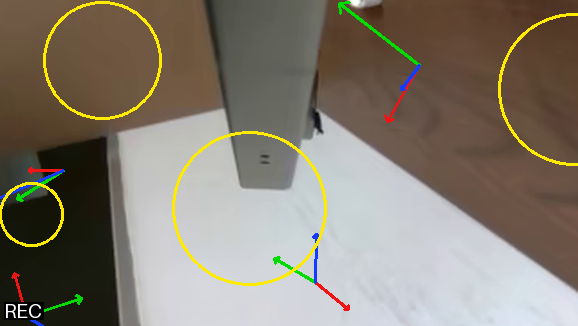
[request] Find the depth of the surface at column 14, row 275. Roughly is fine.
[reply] ~73 centimeters
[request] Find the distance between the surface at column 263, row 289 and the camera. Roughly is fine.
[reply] ~56 centimeters
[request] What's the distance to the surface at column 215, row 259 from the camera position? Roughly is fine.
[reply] ~63 centimeters
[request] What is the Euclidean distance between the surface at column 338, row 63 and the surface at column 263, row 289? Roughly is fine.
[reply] ~46 centimeters
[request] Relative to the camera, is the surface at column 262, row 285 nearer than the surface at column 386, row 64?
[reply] yes
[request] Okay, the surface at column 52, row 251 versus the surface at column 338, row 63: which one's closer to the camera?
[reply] the surface at column 52, row 251
